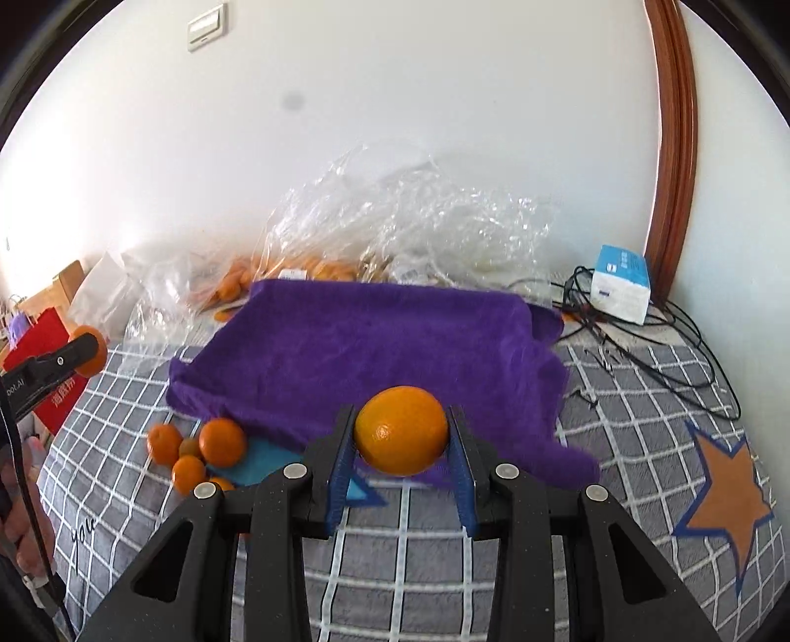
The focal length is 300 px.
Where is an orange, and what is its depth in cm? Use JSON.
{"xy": [401, 433], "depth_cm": 9.8}
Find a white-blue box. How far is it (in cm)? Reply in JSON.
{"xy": [621, 282], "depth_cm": 31.8}
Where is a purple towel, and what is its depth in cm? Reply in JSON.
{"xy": [308, 348], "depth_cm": 32.7}
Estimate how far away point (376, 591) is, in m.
0.141
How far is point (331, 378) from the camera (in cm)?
28.9
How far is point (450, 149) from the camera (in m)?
0.388
